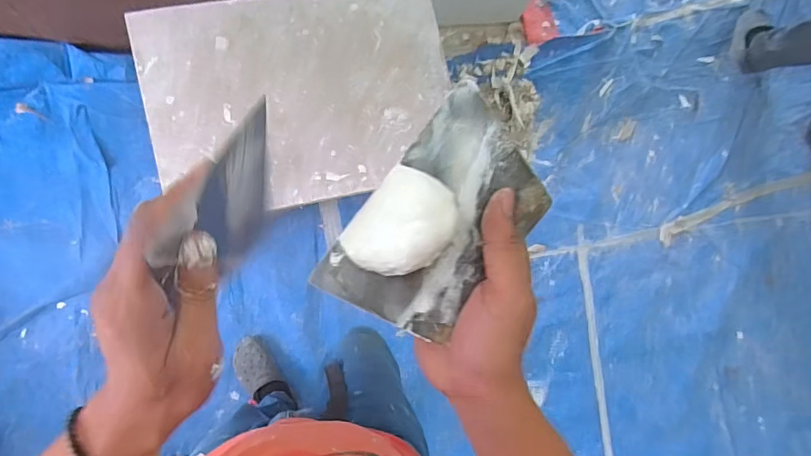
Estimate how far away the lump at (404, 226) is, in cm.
27.0
